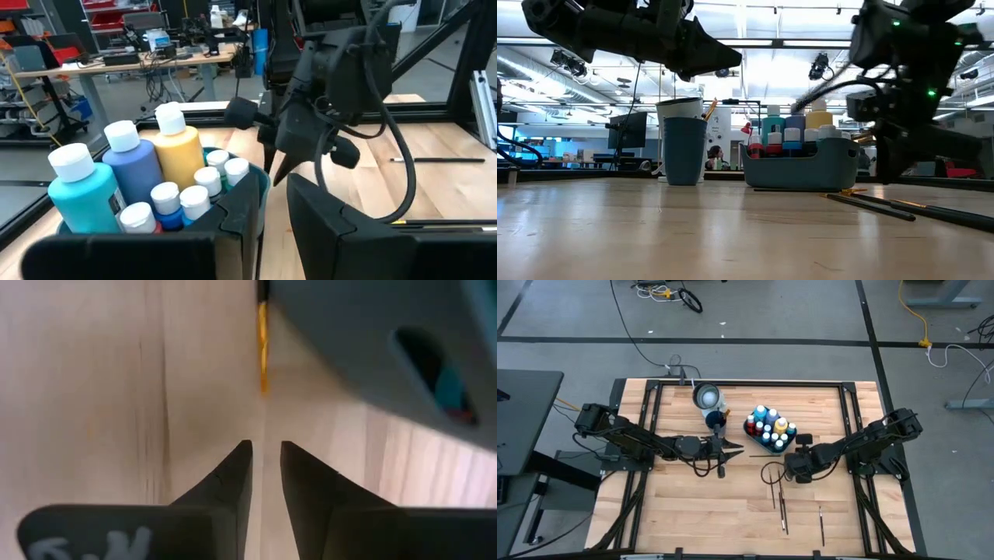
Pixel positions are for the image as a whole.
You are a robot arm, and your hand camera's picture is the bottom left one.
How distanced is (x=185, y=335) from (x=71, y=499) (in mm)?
81

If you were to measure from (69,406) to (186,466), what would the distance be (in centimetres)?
5.2

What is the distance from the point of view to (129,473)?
0.107 metres

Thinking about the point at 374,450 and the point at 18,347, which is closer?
the point at 18,347

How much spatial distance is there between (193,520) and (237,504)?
0.027m

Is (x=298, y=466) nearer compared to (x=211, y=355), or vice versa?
(x=298, y=466)

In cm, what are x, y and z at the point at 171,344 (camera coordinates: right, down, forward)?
(-3.1, -3.2, 10.3)

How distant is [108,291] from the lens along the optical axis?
0.296ft

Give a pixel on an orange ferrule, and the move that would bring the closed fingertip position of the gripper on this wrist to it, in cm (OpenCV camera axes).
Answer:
[262,350], offset (-0.3, -5.2, 1.0)

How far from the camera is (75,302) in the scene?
0.286 feet

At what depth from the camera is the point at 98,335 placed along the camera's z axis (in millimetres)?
92

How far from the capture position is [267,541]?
146 mm

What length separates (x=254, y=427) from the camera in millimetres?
127

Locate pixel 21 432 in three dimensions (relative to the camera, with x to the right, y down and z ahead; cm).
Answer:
(-8.0, 0.4, 8.9)

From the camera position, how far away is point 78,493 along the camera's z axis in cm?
10.0

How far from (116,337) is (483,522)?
11.1cm

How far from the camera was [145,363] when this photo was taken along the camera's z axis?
100mm

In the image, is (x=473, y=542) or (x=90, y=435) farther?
(x=90, y=435)
